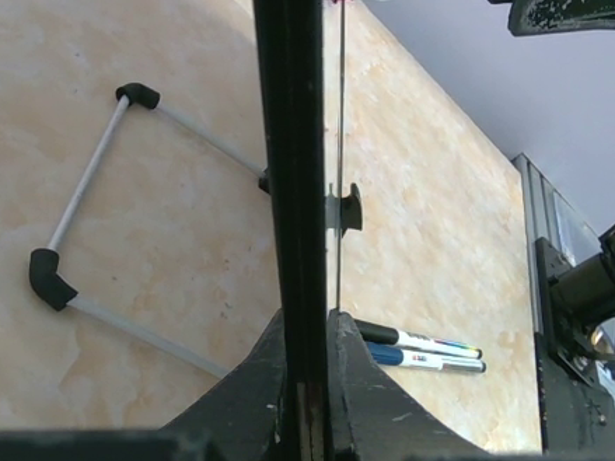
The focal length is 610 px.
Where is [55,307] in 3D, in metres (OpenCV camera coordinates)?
(-0.096, 0.029, 0.229)

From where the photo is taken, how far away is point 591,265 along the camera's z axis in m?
0.594

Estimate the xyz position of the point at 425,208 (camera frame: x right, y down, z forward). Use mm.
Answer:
(105, -20, 542)

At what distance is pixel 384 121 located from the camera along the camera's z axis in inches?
23.10

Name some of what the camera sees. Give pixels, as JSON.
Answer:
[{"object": "wire stand", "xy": [81, 192]}]

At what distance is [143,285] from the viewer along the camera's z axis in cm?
26.7

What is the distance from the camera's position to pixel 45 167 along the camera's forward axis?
26.6cm

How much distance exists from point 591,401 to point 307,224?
0.558 m

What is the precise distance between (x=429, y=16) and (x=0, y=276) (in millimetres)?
711

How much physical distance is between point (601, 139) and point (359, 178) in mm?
521

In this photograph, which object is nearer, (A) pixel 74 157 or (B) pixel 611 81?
(A) pixel 74 157

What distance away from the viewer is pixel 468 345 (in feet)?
1.492

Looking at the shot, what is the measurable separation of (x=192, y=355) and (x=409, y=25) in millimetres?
673

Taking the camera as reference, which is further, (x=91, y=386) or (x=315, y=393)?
(x=91, y=386)

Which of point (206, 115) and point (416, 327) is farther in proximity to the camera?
point (416, 327)

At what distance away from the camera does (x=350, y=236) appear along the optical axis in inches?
16.65

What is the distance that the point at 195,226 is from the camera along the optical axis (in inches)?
12.26

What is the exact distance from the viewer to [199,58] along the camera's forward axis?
1.332ft
